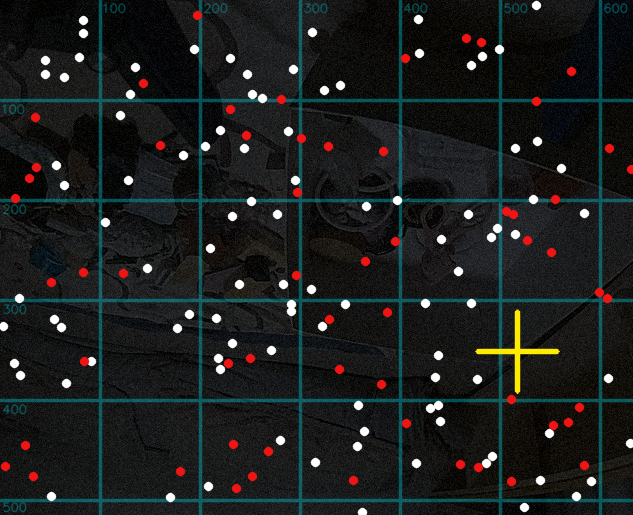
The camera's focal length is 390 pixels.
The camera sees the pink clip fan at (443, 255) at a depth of 40 cm.
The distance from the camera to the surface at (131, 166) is 35 cm.
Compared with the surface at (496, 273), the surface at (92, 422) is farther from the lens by 48 cm.
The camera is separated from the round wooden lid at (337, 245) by 43 cm.
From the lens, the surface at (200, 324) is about 66 cm away.
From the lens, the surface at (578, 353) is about 65 cm away.
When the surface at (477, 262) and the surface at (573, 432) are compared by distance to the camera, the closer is the surface at (477, 262).
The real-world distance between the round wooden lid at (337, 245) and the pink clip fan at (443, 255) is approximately 12 cm.
